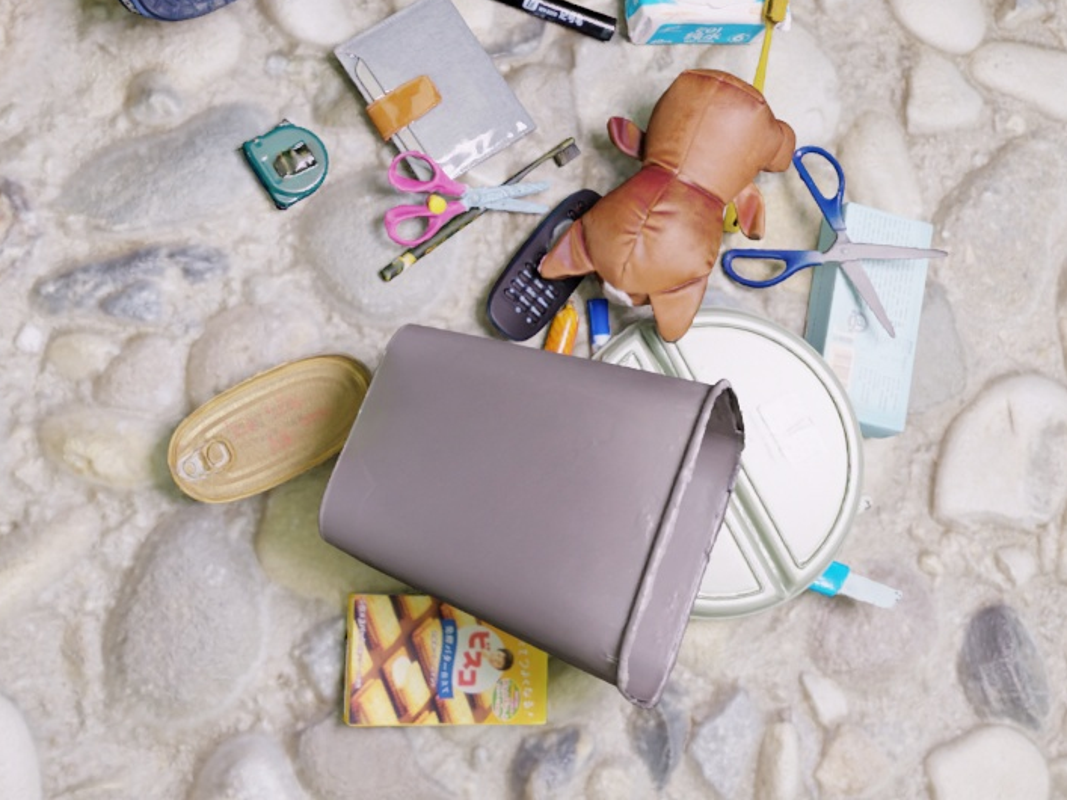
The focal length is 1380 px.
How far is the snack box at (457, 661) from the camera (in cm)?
96.0
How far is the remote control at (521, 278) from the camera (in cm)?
103.5
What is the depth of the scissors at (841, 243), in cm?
106.1
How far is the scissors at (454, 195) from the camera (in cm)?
101.7
